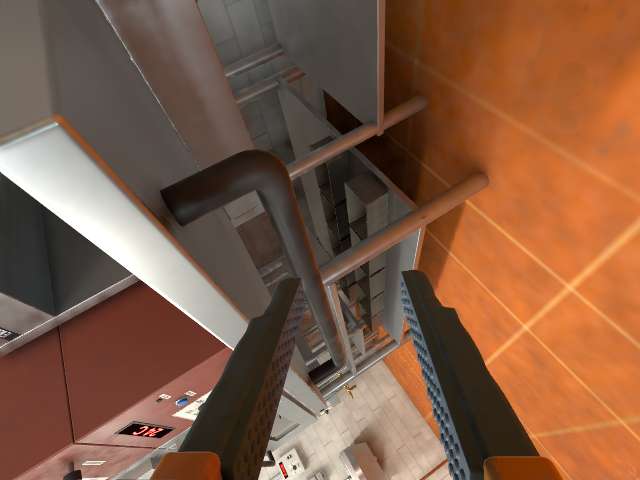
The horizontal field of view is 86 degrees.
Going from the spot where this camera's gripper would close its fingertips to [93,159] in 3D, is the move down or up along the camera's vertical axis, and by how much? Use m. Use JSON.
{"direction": "up", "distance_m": 0.050}

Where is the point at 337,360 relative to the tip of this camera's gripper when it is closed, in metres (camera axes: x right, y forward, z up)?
(0.011, 0.352, -0.158)

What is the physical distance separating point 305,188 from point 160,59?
1.277 m

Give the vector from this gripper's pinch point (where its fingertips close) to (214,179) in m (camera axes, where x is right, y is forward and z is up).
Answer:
(-0.069, 0.008, 0.055)

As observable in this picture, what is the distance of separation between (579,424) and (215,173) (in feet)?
4.689

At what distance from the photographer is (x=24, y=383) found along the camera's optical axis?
727mm

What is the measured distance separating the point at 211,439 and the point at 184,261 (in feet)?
0.327

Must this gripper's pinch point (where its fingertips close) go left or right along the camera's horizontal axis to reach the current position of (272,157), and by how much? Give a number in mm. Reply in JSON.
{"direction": "left", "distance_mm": 41}

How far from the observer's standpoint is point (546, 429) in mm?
1314

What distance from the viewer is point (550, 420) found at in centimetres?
125.1

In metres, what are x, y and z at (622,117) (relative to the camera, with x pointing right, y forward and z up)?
(0.485, 0.550, 0.197)

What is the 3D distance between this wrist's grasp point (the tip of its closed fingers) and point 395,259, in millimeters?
1016

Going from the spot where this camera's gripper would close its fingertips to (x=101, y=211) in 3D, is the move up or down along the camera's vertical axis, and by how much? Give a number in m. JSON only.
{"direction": "up", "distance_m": 0.034}

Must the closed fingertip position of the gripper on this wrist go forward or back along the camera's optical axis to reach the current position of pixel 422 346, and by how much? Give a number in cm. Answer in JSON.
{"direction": "back", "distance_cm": 5.4}

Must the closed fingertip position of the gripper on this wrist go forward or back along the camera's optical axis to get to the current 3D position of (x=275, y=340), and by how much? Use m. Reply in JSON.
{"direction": "back", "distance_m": 0.051}

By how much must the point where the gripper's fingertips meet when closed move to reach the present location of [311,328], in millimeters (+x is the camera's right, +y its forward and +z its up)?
(-95, 3046, -806)

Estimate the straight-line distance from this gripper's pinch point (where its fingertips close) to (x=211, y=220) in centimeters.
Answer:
23.1

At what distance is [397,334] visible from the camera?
1.670 metres

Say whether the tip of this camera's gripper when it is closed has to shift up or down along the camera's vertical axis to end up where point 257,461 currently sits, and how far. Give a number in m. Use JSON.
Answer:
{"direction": "down", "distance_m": 0.030}

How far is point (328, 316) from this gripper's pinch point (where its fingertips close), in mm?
213
